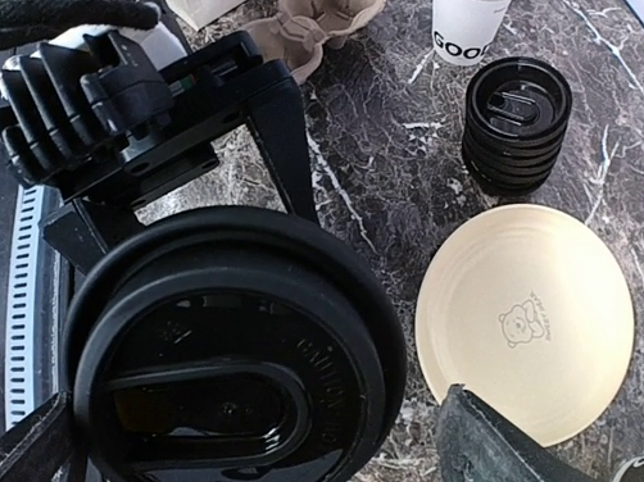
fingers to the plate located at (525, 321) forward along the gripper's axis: 17.4 centimeters
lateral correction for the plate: Right
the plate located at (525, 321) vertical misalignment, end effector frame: Down by 13.6 centimeters
